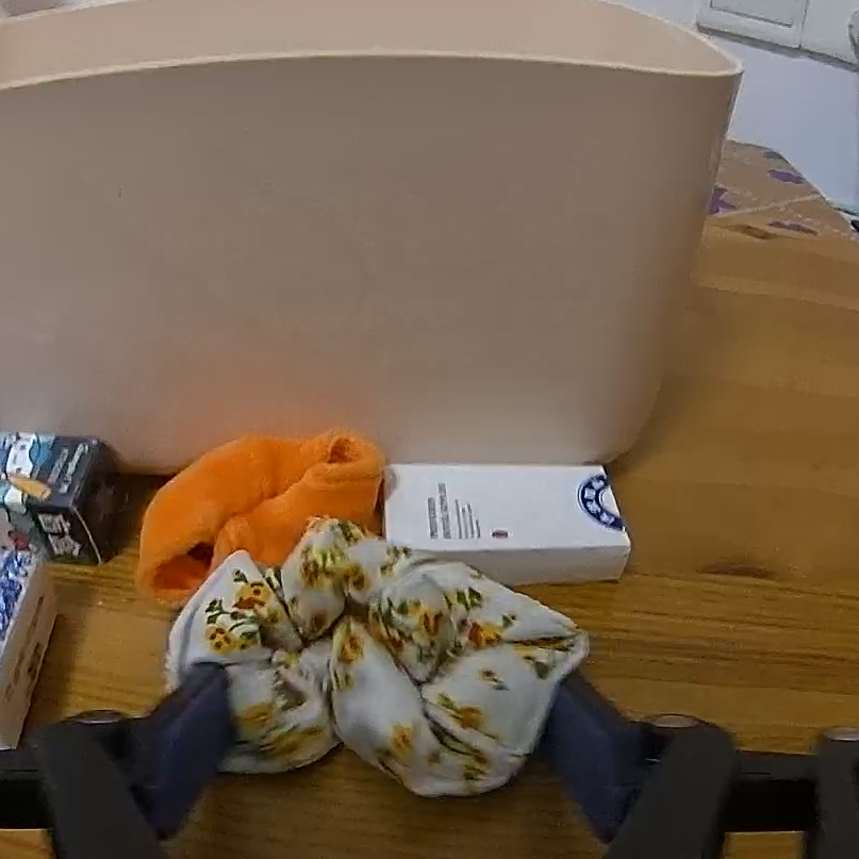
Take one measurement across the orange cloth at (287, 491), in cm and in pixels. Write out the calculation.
Actual size ≈ 6.0 cm
Edges: (140, 546), (381, 456)
Size in pixels = √((381 − 140)² + (546 − 456)²) = 257 px
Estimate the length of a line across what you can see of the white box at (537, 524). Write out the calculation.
Actual size ≈ 5.9 cm
Edges: (384, 523), (624, 526)
Size in pixels = √((624 − 384)² + (526 − 523)²) = 240 px
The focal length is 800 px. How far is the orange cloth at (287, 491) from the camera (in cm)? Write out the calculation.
Depth = focal length × actual size / size in pixels = 800 × 6.0 / 257 = 18.7 cm
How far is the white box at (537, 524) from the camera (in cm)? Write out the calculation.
Depth = focal length × actual size / size in pixels = 800 × 5.9 / 240 = 19.7 cm
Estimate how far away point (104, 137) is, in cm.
13.9
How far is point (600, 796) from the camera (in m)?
0.103
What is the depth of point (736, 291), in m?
0.325
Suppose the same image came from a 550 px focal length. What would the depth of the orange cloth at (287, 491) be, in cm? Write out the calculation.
Depth = focal length × actual size / size in pixels = 550 × 6.0 / 257 = 12.8 cm
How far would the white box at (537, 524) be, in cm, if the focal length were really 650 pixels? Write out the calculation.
Depth = focal length × actual size / size in pixels = 650 × 5.9 / 240 = 16.0 cm
